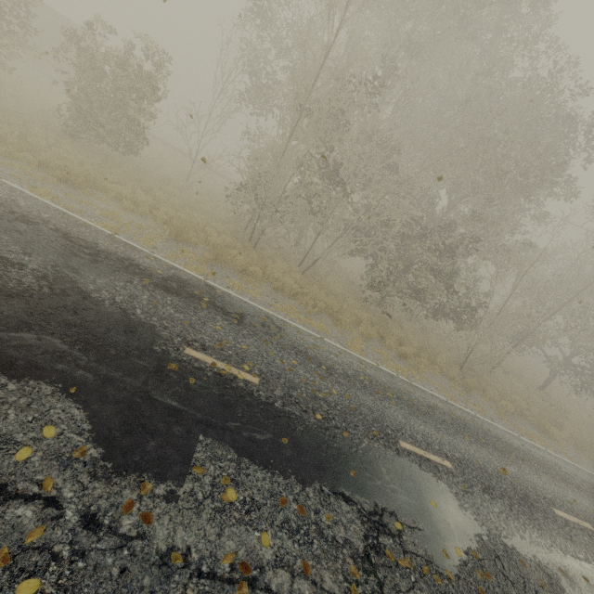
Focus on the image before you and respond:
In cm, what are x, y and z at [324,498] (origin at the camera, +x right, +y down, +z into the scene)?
(40, 295, 434)

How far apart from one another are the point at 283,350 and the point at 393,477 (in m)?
3.48

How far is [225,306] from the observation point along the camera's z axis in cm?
782

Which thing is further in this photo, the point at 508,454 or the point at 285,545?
the point at 508,454

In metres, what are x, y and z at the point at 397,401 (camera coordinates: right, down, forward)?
(2.82, 2.93, 8.33)

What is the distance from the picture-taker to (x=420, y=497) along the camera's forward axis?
5430mm

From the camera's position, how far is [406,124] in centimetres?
1689

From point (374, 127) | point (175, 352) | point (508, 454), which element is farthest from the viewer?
point (374, 127)

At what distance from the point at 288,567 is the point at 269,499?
719 millimetres

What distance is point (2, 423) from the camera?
3.09 m

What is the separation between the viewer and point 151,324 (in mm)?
5574

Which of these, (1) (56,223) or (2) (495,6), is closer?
(1) (56,223)

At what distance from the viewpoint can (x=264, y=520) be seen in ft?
12.0

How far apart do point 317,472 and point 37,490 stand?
11.4 ft

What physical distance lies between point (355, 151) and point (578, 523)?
15105 millimetres

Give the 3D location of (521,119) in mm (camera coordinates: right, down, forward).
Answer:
(9162, -7265, 12141)

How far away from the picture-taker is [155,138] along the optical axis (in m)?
28.6

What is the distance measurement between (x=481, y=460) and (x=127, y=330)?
29.8ft

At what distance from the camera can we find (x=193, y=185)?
19297mm

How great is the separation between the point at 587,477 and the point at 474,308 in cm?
760

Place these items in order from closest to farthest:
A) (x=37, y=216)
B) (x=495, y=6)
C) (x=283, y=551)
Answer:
(x=283, y=551) → (x=37, y=216) → (x=495, y=6)

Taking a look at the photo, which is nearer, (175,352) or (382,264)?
(175,352)

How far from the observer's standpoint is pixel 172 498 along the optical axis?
10.9ft
